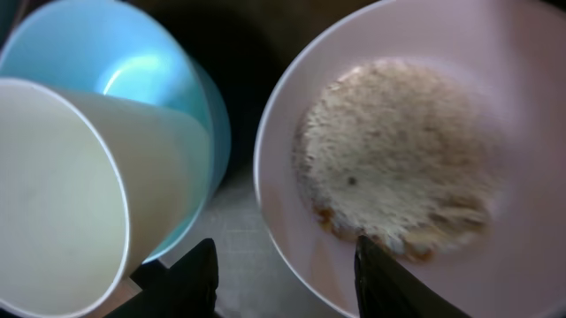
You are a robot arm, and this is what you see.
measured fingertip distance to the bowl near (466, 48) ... 0.120 m
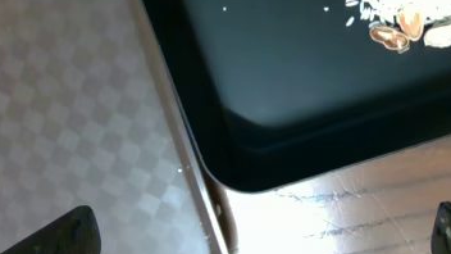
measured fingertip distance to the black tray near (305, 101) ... 0.149 m
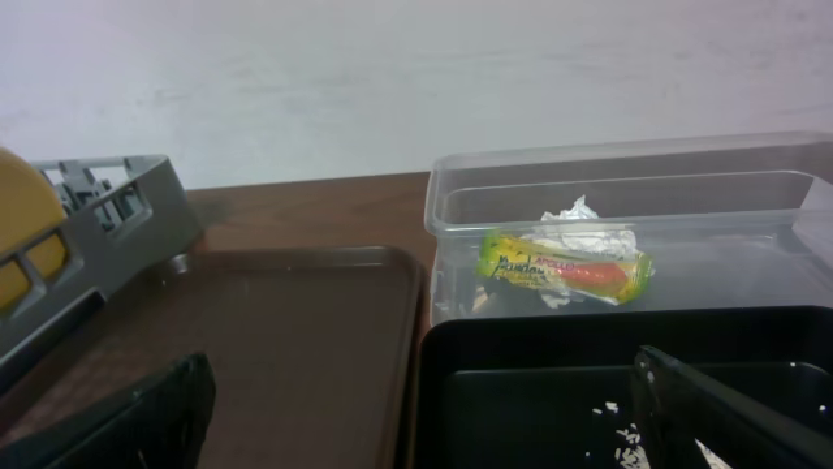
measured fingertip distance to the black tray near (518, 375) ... 0.216 m
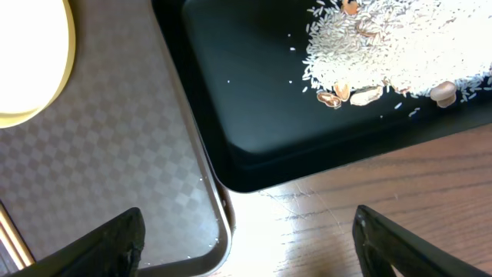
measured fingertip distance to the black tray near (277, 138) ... 0.149 m
